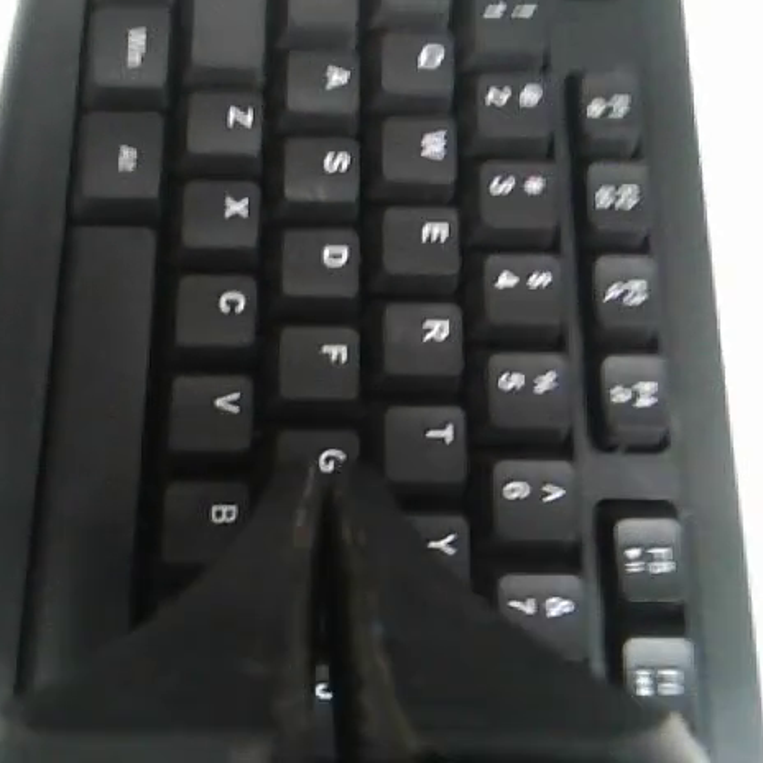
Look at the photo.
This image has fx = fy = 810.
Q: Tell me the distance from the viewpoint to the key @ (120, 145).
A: 15.6 cm
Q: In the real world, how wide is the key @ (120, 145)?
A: 1.6 cm
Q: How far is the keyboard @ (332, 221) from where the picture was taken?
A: 15.5 cm
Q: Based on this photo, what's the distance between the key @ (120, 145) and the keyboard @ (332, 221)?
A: 4.3 cm
